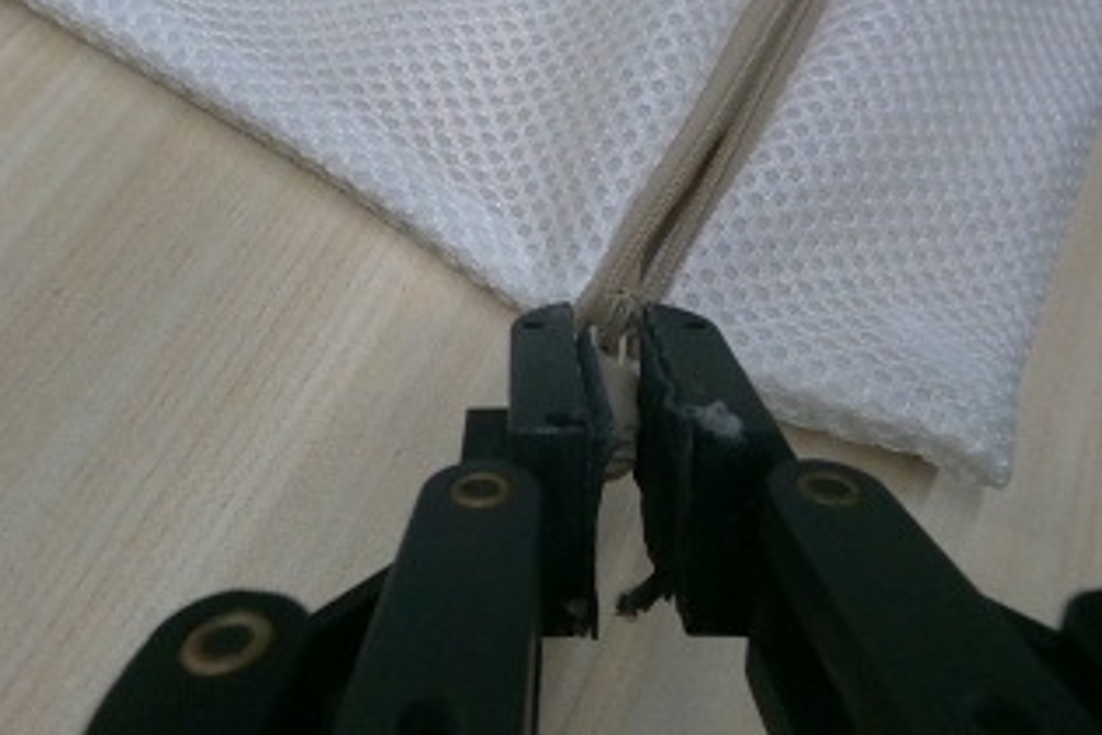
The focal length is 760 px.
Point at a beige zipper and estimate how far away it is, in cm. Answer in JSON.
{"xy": [652, 264], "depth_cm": 12.5}
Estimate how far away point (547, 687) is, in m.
0.115
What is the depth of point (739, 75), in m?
0.145
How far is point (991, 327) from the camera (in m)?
0.127
